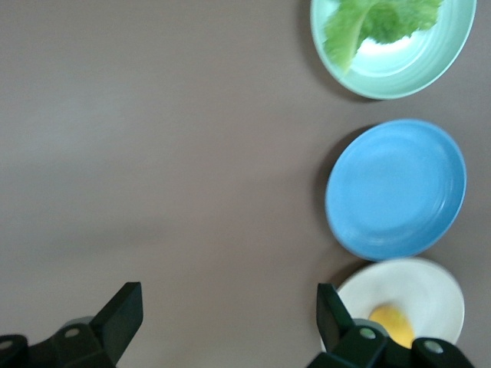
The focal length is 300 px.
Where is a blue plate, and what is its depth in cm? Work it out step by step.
Pixel: (394, 195)
Endpoints: (326, 198), (465, 179)
Size in pixels = sqrt((465 - 326)^2 + (198 - 179)^2) = 140 px
Physical size ≈ 19.8 cm
Distance from the camera = focal length * physical size / size in pixels = 300 * 19.8 / 140 = 42.4 cm
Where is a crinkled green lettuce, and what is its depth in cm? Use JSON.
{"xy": [384, 21], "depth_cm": 35.6}
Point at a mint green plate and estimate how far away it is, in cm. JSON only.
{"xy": [394, 70], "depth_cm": 37.7}
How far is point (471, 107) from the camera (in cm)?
40.6
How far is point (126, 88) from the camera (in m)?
0.369
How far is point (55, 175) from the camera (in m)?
0.388
